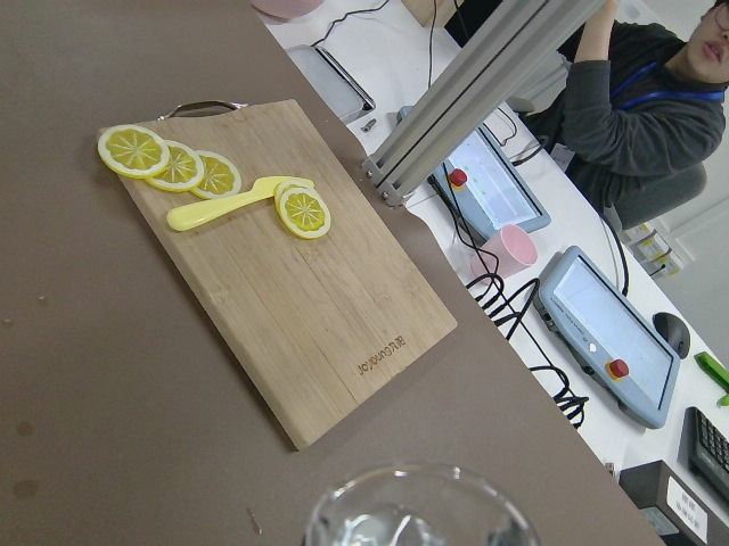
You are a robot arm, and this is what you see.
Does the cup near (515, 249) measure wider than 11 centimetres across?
No
